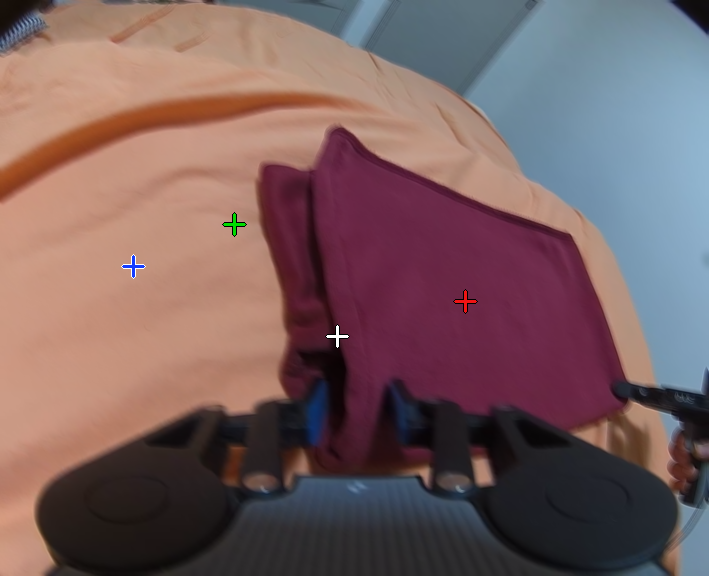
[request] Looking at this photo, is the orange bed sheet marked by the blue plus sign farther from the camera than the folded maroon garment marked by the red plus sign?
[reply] nope
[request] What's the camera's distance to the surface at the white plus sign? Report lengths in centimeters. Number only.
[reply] 16.8
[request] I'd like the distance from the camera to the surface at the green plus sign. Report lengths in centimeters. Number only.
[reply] 21.9
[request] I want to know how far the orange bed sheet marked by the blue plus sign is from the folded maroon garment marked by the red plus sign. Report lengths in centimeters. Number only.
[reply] 22.5
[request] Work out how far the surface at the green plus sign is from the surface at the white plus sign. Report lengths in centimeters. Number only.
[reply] 11.8
